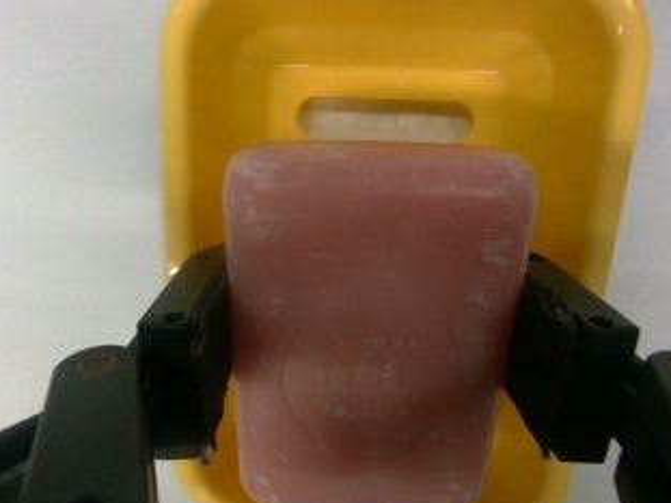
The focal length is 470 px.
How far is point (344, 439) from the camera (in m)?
0.080
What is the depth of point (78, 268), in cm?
14.4
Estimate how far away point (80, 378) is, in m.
0.065
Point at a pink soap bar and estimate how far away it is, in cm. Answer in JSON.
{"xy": [378, 324], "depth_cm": 7.3}
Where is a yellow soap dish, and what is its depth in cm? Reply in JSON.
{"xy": [596, 111], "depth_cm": 9.2}
